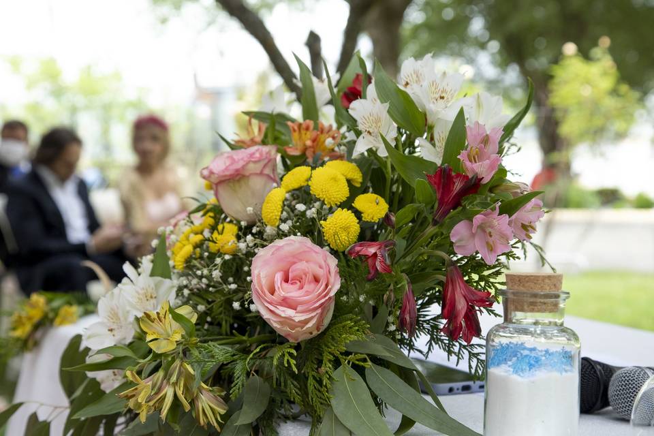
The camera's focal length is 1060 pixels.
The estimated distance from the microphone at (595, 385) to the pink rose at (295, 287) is 25.1 cm.
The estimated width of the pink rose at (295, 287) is 6.4 cm.
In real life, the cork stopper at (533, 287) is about 4.0 cm long.
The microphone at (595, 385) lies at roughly 82.5 cm from the camera.
